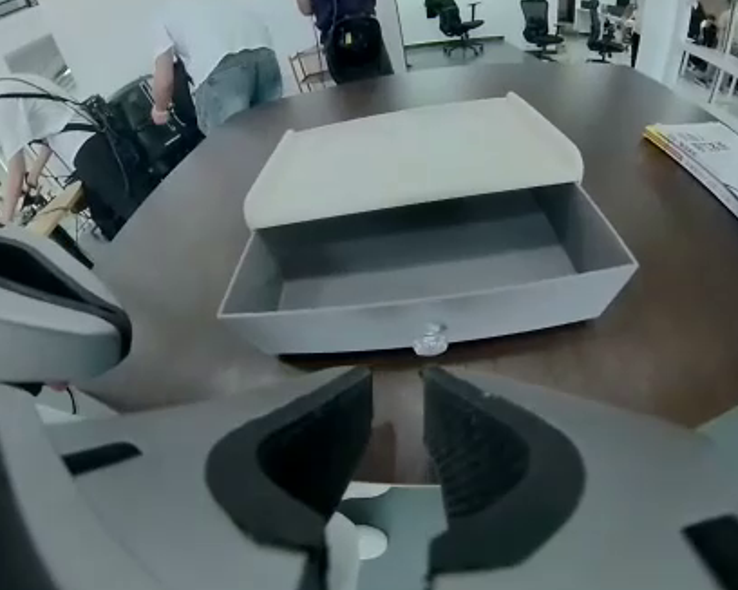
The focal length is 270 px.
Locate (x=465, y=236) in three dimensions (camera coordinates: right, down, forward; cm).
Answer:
(8.2, -4.8, 21.6)

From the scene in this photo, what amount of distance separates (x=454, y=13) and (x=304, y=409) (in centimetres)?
467.2

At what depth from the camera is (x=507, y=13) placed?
238.5 centimetres

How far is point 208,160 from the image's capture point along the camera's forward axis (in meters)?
0.497

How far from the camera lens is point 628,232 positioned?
179 millimetres

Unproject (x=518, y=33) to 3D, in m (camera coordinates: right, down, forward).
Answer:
(2.313, -3.998, 2.611)

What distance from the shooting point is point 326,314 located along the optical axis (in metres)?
0.146

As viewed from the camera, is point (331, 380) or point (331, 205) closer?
point (331, 380)

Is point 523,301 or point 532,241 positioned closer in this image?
point 523,301

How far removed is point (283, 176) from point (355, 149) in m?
0.065

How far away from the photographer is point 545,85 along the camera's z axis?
36.8cm

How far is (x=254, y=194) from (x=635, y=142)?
0.475 metres

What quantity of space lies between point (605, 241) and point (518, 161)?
78 millimetres

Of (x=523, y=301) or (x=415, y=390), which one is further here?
(x=415, y=390)

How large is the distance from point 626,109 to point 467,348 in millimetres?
514

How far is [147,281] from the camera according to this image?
0.312m

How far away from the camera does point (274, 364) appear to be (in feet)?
0.686

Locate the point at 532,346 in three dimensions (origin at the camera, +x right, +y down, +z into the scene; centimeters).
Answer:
(10.7, 3.8, 16.5)

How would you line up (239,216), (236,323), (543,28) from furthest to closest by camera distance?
(543,28) > (239,216) > (236,323)

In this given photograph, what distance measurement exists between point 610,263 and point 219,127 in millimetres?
894

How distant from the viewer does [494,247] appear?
204mm

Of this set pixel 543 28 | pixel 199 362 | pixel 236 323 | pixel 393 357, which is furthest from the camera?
pixel 543 28

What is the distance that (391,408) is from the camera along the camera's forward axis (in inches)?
6.78
